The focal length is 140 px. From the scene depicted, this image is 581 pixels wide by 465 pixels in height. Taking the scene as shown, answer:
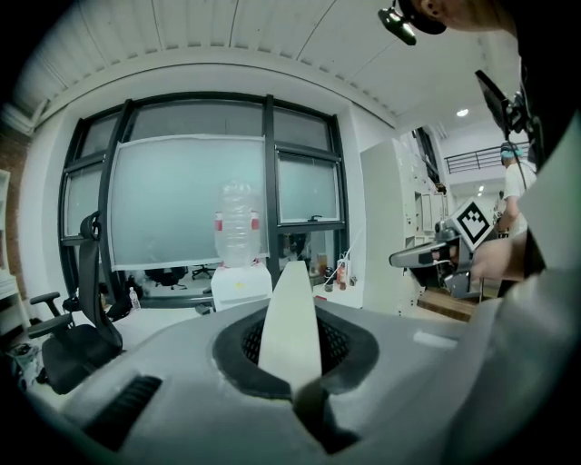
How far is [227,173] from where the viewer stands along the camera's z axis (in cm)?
113.8

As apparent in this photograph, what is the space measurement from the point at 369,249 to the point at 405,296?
0.621 m

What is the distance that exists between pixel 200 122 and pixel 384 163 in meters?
1.848

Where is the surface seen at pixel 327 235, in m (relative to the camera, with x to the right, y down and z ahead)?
(0.473, 0.075, 1.713)

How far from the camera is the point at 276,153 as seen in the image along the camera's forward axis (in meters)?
1.247

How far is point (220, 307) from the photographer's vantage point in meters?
0.580

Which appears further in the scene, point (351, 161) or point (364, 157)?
point (351, 161)

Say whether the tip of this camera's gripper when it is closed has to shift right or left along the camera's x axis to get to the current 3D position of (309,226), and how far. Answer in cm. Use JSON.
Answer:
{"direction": "right", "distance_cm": 18.6}

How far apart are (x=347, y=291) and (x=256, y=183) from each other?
143.4 cm

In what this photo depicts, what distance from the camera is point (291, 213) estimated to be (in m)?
1.379

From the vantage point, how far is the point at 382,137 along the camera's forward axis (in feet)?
4.988

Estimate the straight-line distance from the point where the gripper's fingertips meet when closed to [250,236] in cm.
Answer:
61.5

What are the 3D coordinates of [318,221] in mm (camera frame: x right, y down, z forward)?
(305, -96, 1473)

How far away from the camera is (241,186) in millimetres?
633

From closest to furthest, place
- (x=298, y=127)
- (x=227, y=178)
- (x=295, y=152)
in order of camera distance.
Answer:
(x=227, y=178)
(x=295, y=152)
(x=298, y=127)

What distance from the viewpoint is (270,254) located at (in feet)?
4.037

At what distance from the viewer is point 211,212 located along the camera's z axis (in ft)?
3.619

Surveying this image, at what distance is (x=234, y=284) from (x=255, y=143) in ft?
4.228

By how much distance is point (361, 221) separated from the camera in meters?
1.381

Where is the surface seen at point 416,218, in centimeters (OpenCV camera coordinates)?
(122.0, -11.1, 104.7)

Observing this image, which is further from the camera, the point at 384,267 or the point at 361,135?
the point at 361,135

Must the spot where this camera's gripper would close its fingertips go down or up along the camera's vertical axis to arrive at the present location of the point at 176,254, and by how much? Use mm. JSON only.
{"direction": "down", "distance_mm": 166}

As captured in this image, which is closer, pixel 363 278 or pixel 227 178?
pixel 227 178

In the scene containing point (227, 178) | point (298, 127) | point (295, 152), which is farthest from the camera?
point (298, 127)

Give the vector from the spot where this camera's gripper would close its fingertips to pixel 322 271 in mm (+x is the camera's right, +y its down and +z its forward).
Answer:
(418, 491, 1621)

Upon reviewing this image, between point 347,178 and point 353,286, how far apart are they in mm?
1257

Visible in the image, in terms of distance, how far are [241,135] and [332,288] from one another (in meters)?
1.809
